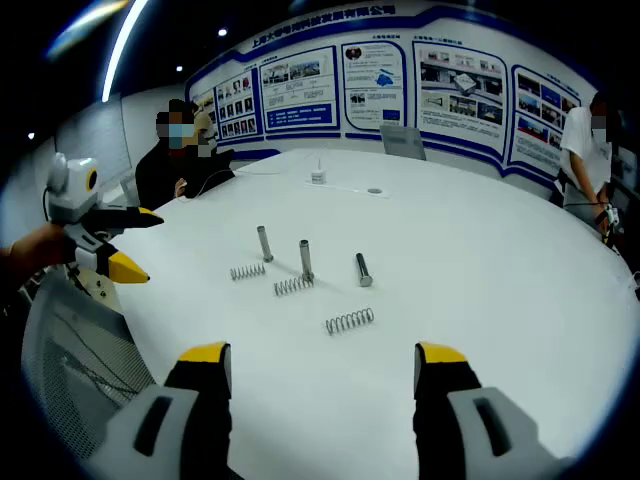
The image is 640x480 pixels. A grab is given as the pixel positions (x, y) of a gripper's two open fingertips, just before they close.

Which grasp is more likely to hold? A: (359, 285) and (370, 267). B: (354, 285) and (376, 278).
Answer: B

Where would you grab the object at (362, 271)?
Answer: [[350, 270], [372, 269]]

